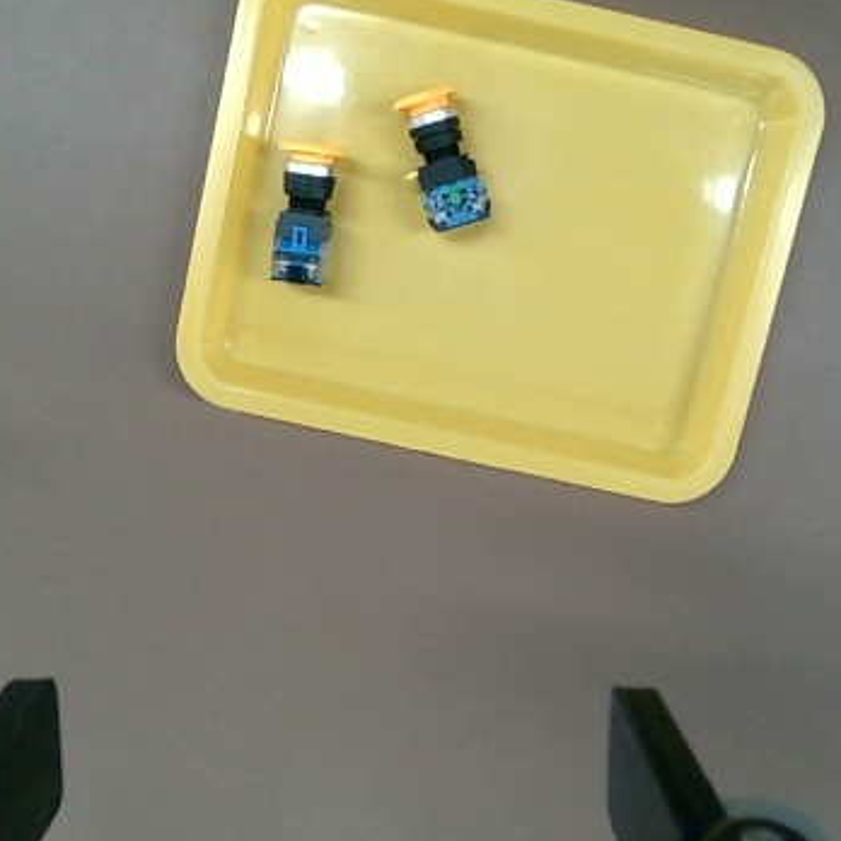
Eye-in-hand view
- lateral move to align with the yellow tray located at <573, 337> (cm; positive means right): 11.7
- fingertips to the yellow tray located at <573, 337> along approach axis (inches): 16.0
